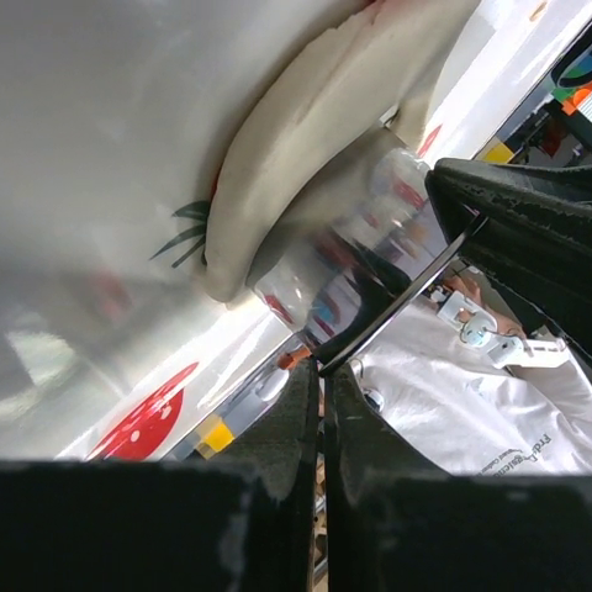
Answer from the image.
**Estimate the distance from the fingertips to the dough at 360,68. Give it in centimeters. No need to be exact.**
roughly 9 cm

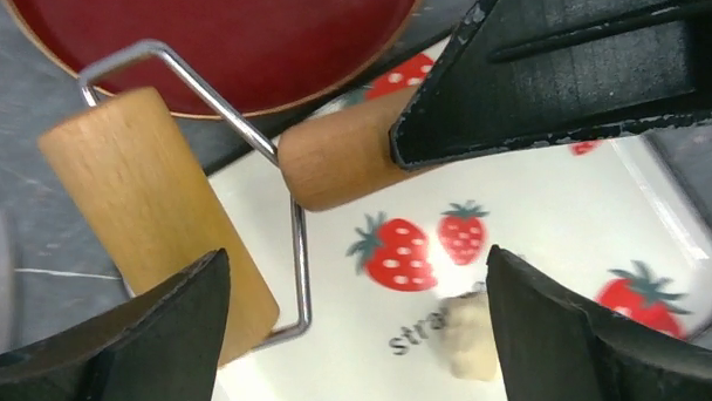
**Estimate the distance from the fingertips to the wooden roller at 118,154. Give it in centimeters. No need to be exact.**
roughly 8 cm

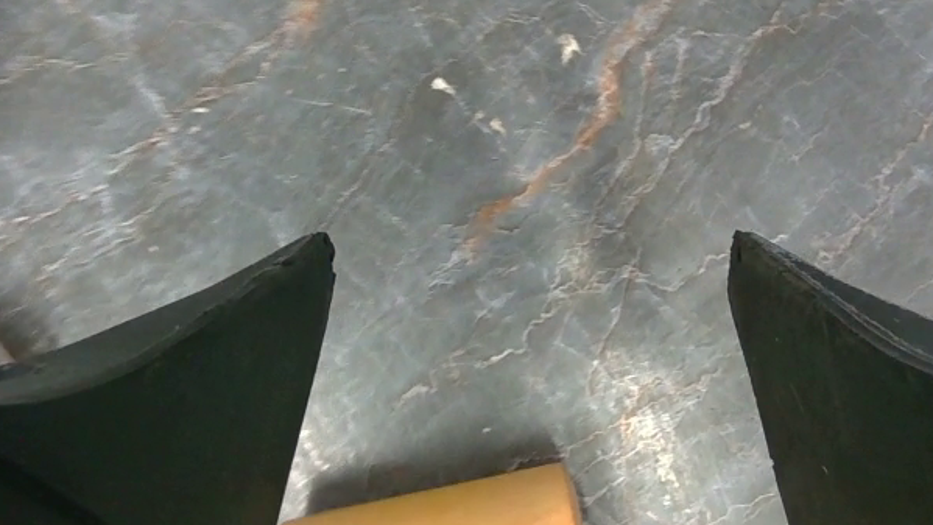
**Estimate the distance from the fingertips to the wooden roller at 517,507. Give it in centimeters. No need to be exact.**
roughly 10 cm

